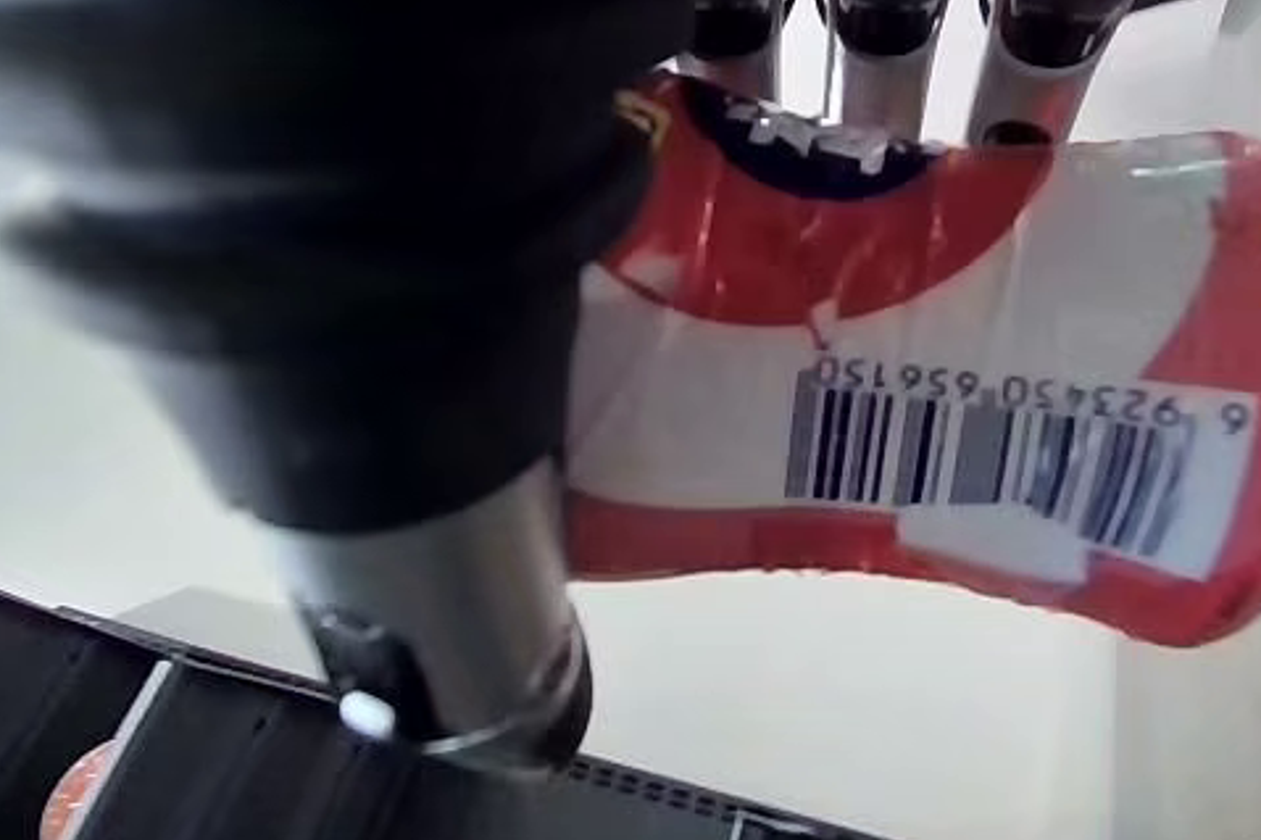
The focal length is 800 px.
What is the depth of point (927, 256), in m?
0.09
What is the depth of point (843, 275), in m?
0.09
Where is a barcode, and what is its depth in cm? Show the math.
Pixel: (1106, 477)
Endpoints: (790, 439), (1182, 489)
Size in the image = √((1182 - 790)² + (489 - 439)²) = 395 px
Actual size ≈ 4.4 cm
Depth = focal length · actual size / size in the image = 800 · 4.4 / 395 = 8.9 cm
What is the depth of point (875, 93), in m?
0.14
